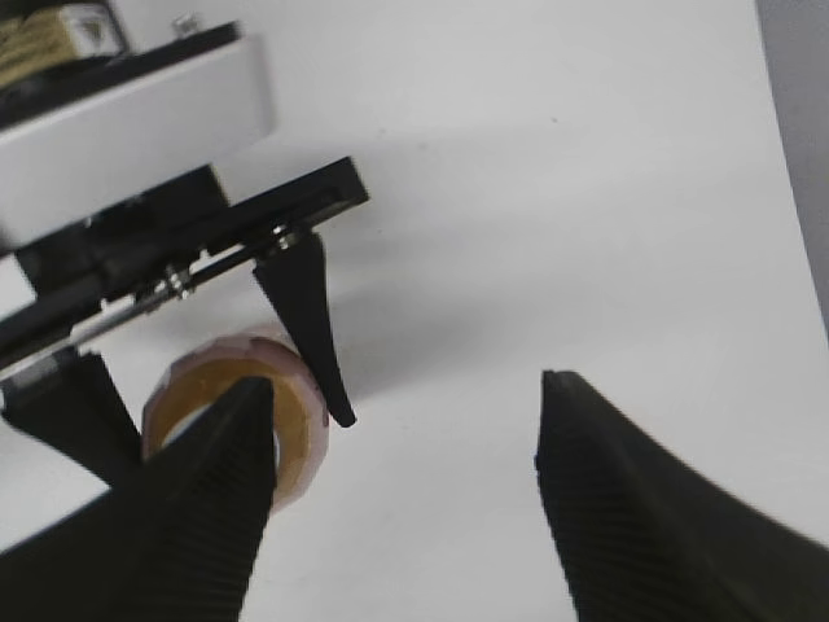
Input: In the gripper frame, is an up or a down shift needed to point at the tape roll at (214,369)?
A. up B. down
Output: B. down
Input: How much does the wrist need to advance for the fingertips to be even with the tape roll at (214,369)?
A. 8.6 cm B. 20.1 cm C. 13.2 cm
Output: A. 8.6 cm
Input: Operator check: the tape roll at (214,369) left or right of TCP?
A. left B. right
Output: A. left
